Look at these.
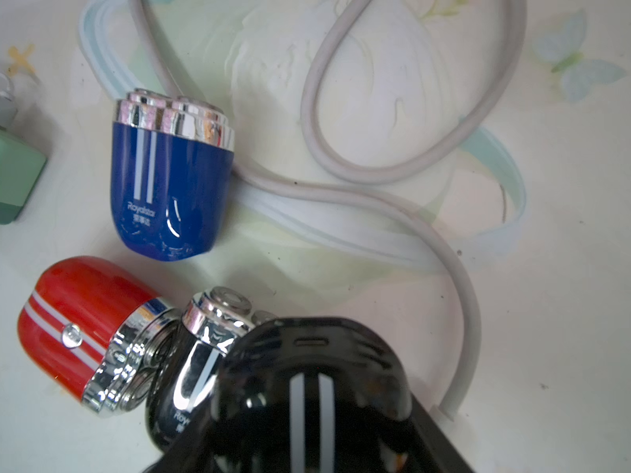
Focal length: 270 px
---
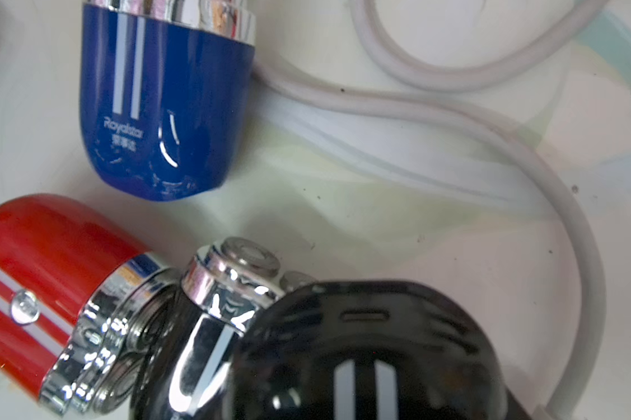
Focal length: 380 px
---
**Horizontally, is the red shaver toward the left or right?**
left

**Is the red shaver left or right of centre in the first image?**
left

